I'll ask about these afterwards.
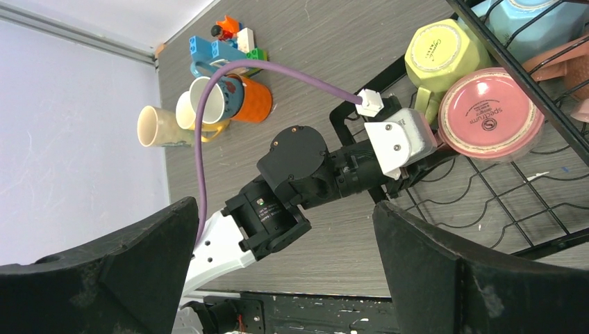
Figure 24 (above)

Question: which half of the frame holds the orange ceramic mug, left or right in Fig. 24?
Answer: right

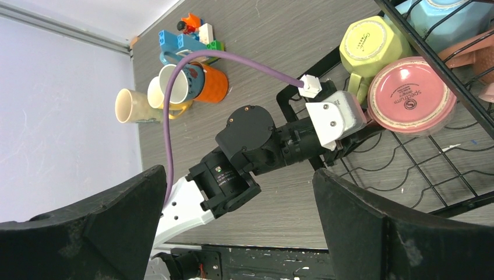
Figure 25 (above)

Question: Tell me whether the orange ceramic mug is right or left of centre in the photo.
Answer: right

